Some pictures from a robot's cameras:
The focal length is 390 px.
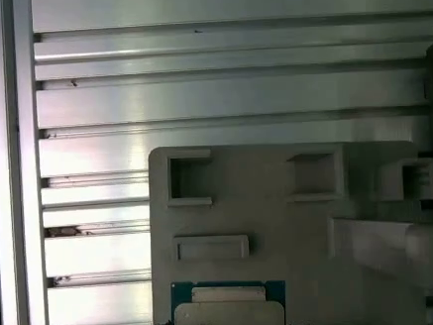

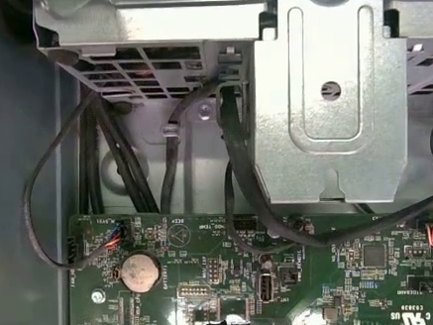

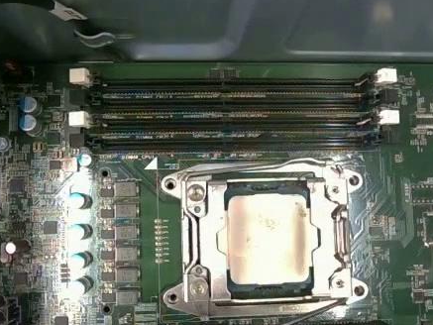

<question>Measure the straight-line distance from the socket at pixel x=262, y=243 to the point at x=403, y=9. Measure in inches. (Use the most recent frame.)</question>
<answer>The distance is about 4.7 in.</answer>
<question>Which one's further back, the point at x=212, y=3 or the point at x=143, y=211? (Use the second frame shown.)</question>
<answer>The point at x=143, y=211 sits farther back.</answer>
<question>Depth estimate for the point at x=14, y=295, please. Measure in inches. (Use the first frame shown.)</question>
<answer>Maybe 11.7 in.</answer>
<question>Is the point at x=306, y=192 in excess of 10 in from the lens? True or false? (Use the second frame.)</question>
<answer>false</answer>
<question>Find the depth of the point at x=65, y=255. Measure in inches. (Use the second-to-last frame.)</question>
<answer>The camera is 8.1 in from the point at x=65, y=255.</answer>
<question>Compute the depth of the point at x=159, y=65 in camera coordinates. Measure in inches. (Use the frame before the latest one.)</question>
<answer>Around 6.3 in.</answer>
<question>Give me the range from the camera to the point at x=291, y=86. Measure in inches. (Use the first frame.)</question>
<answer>Its depth is about 12.9 in.</answer>
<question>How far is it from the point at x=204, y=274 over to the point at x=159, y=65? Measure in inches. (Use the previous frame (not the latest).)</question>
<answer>They're about 4.4 in apart.</answer>
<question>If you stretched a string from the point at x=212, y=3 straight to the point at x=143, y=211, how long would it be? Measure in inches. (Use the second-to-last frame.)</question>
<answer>Approximately 4.9 in.</answer>
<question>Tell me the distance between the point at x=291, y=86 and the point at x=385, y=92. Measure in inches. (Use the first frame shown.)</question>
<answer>About 3.1 in, straight-line.</answer>
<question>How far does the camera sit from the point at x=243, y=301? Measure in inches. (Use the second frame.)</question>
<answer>Close to 8.1 in.</answer>
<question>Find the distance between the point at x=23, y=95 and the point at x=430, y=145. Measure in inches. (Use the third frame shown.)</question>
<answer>I'd say 8.5 in.</answer>
